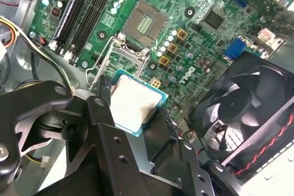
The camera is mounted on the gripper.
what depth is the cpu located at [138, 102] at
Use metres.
About 0.15 metres
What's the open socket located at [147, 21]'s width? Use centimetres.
About 4 centimetres
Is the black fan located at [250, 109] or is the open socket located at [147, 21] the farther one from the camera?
The open socket
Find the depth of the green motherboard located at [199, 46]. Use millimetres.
About 281 millimetres
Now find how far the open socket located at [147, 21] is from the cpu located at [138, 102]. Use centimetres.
About 16 centimetres
